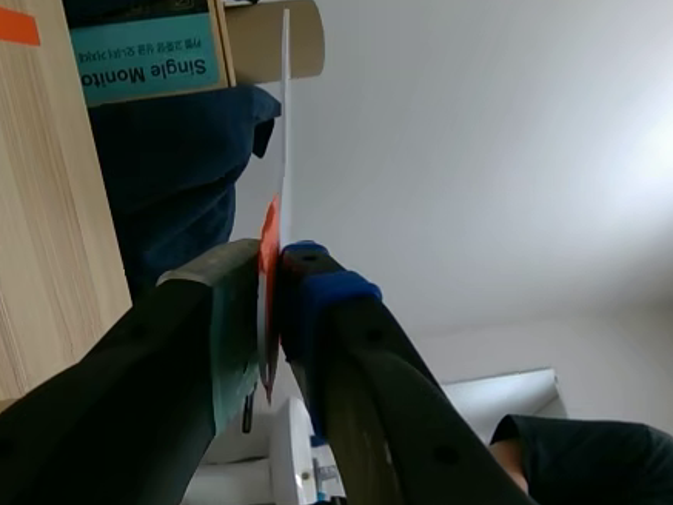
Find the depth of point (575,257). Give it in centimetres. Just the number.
200
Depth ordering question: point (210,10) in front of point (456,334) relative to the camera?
yes
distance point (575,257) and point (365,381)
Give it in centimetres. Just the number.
207
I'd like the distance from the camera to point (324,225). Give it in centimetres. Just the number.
168
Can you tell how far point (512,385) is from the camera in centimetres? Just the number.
246
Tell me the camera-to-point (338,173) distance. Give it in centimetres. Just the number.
147
